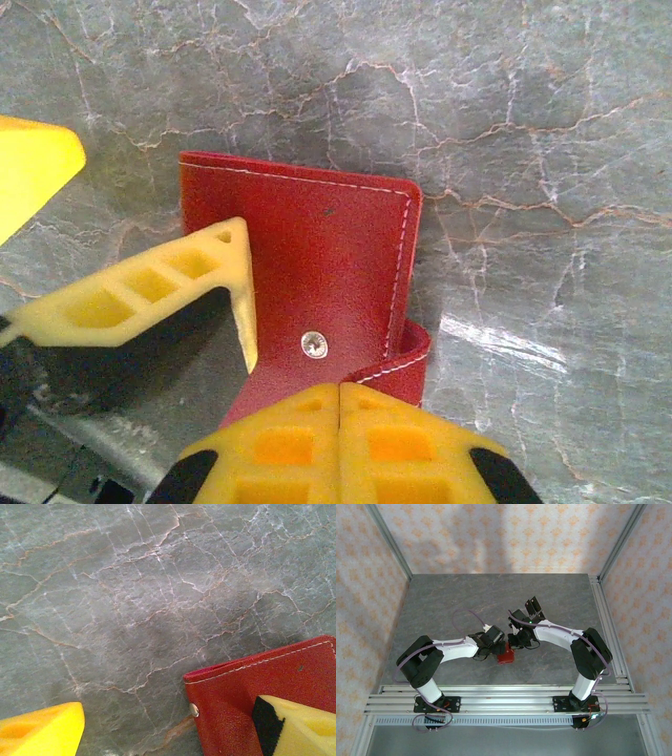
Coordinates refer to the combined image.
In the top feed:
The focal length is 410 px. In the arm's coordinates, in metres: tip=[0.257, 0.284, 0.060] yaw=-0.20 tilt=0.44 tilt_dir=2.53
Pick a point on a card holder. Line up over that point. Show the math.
Card holder: pixel (315, 236)
Where the gripper would land: (383, 341)
Gap right in the image: about -0.020 m
Gap up in the image: about 0.030 m
Image right, in the arm's axes = (cos(yaw), sin(yaw)) = (cos(-0.20), sin(-0.20)) = (0.980, -0.199)
Image up, in the arm's axes = (-sin(yaw), cos(yaw)) = (0.199, 0.980)
Move = gap right * image right + gap up * image up = -0.020 * (0.980, -0.199) + 0.030 * (0.199, 0.980) = (-0.014, 0.033) m
New position = tip + move = (0.257, 0.284) + (-0.014, 0.033) = (0.243, 0.317) m
Length of the move = sqrt((-0.014)^2 + 0.033^2) = 0.036 m
Lined up already (within 0.02 m)? 0.036 >= 0.02, so no
